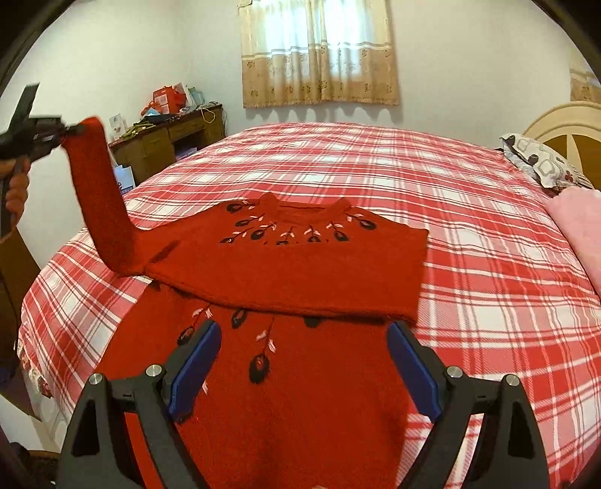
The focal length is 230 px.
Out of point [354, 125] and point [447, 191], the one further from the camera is point [354, 125].
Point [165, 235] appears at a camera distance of 15 inches.
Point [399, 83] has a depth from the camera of 57 inches.
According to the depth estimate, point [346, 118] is 72 inches from the camera.
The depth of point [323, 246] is 13 inches.
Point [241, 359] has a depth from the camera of 8 inches.
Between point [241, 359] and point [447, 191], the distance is 21 inches.
